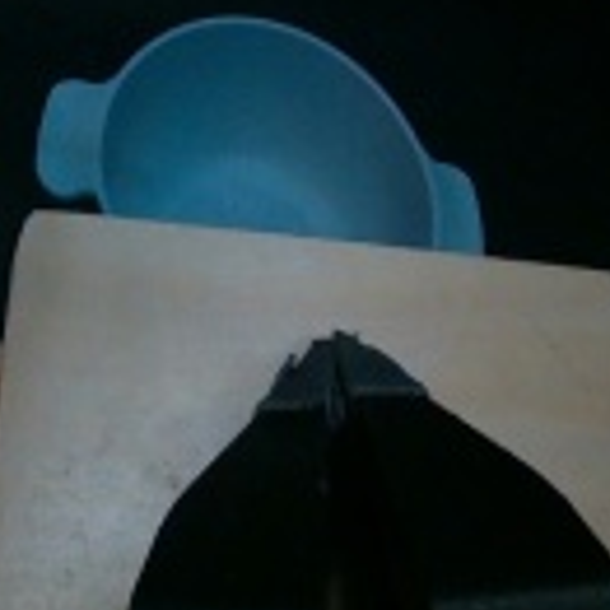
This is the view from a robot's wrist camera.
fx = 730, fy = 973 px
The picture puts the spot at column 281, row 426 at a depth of eleven centimetres.
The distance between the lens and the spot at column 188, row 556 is eight centimetres.
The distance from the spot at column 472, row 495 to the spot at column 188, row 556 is three centimetres.
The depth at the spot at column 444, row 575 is eight centimetres.
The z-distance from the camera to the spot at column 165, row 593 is seven centimetres.
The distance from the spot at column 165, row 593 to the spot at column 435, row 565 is three centimetres.
